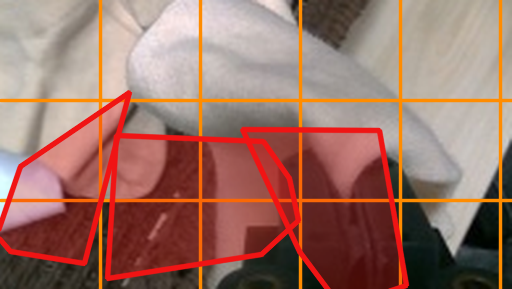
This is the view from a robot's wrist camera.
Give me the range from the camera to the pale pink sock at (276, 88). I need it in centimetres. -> Maybe 11.8 centimeters.
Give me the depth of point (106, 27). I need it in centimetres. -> Estimated at 28.6 centimeters.
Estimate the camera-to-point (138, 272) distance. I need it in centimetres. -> Depth: 29.4 centimeters.
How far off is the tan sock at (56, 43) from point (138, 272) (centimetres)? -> About 11.9 centimeters, straight-line.
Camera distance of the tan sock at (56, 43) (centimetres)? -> Its depth is about 26.5 centimeters.
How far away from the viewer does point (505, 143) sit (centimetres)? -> Somewhere near 36.9 centimeters.
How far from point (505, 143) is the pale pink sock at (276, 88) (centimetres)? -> Somewhere around 29.9 centimeters.
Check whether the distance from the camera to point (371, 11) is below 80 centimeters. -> yes
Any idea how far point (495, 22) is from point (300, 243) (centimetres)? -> That's roughly 35.1 centimeters.
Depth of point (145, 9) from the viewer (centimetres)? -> Somewhere near 30.4 centimeters.
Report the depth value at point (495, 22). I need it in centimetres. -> I'd say 37.9 centimeters.
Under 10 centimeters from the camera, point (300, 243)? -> yes
